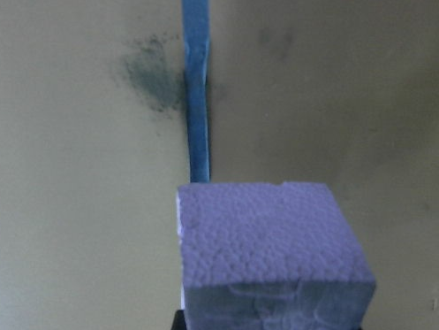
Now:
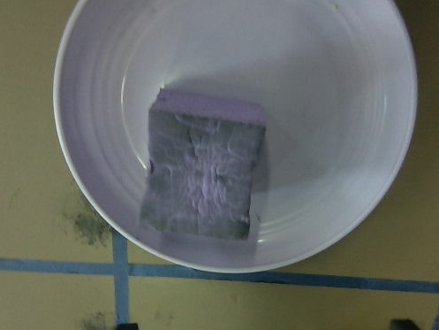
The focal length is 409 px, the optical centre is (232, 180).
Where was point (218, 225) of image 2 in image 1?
out of view
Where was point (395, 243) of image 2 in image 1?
out of view
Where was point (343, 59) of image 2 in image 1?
out of view
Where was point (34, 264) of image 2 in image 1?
out of view
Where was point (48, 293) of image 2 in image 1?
out of view
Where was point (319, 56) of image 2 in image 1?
out of view
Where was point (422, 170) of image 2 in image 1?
out of view
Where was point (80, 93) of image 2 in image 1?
out of view
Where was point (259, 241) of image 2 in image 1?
out of view
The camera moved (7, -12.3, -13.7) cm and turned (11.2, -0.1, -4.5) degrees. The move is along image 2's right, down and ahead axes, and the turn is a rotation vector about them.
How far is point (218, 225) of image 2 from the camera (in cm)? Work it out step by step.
Same point in image 1: out of view, so can't triangulate
Depth: about 20.9 cm
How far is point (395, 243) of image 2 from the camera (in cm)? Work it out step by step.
Same point in image 1: out of view, so can't triangulate
Depth: about 28.5 cm
